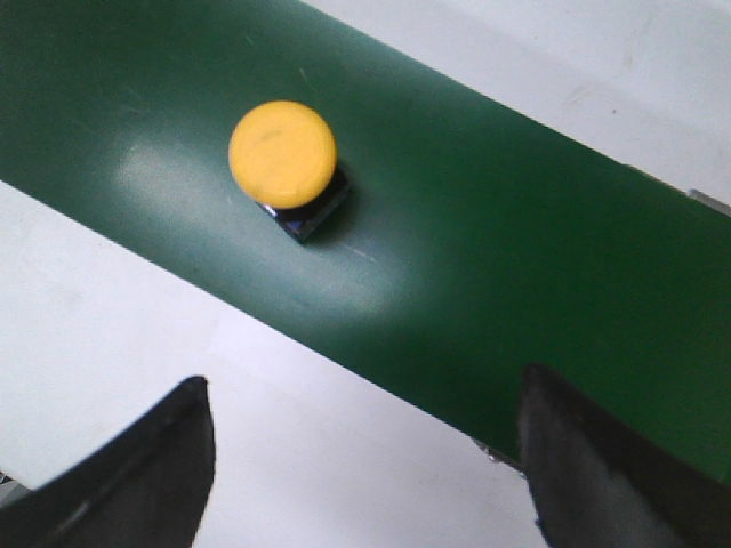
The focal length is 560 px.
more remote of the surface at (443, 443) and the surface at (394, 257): The surface at (443, 443).
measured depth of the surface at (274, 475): 32.4 centimeters.
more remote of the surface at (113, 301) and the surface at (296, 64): The surface at (113, 301).
